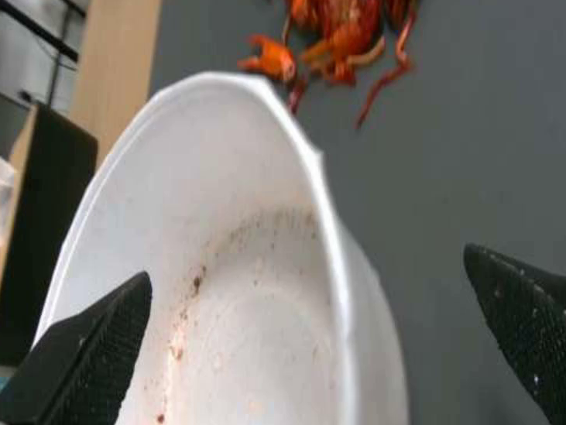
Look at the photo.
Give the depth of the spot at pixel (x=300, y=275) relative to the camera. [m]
0.231 metres
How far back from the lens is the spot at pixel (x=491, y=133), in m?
0.194 metres
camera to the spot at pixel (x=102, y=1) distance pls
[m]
0.578 metres
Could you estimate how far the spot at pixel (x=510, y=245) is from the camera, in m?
0.177 metres
